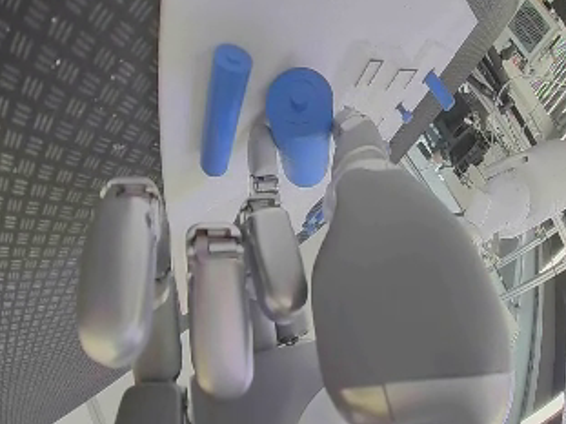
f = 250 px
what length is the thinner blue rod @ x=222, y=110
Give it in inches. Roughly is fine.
About 2 inches.
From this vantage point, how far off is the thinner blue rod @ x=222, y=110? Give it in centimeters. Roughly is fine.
About 9 centimeters.
